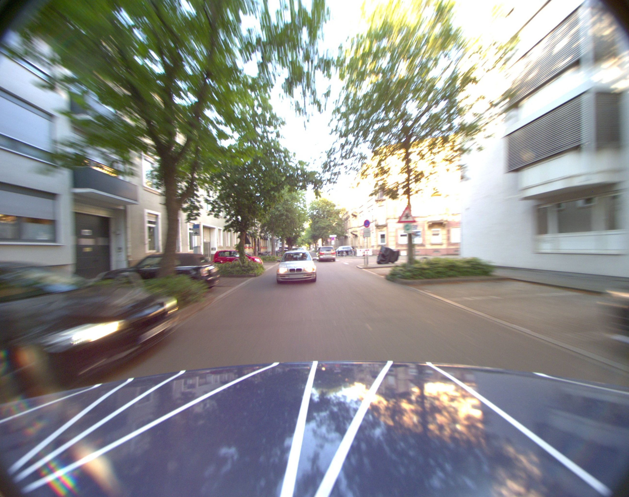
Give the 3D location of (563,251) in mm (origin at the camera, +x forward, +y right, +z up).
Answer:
(8912, 10006, -13)

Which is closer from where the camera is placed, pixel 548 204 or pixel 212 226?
pixel 548 204

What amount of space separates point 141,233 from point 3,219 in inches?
232

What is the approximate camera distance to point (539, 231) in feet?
32.2

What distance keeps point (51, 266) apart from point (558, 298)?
16.9m

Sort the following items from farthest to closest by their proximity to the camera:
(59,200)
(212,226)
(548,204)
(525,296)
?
(212,226), (548,204), (59,200), (525,296)

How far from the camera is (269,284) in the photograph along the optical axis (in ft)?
33.3

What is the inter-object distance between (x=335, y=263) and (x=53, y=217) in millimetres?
17296

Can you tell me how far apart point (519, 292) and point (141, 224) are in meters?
18.0

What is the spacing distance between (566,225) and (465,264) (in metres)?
5.93

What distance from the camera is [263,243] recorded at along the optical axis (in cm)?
4982

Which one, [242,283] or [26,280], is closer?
[26,280]

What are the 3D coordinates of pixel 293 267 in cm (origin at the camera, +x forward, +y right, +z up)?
(943, -94, -71)

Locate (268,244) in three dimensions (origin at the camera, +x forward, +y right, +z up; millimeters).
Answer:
(56008, -12110, 1526)

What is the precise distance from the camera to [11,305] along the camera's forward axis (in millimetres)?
3432

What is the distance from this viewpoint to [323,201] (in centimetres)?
4789

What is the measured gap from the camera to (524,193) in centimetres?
915

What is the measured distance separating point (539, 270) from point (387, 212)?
2139cm

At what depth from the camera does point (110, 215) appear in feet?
37.4

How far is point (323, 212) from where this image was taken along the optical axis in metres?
51.1

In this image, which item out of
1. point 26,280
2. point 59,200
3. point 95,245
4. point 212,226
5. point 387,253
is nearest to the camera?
point 26,280

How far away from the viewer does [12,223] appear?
23.9ft

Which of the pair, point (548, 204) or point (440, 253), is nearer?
point (548, 204)
